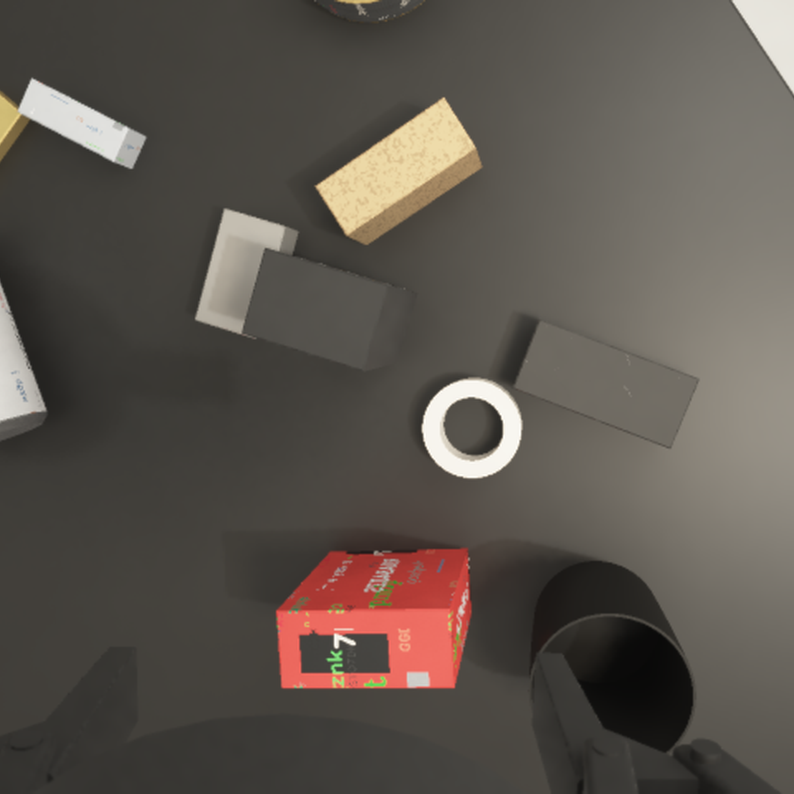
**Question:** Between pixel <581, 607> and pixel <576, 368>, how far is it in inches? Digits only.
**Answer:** 4.4

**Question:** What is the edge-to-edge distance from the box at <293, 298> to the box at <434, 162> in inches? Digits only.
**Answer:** 0.6

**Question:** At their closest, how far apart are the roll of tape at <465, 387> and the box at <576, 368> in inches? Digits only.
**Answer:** 0.2

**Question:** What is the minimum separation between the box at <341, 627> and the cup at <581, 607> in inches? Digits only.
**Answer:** 1.2

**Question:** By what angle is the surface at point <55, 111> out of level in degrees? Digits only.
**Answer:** 0

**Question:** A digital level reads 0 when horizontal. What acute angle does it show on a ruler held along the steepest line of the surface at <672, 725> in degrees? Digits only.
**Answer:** 90

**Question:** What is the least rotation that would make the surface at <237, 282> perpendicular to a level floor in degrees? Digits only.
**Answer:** 90

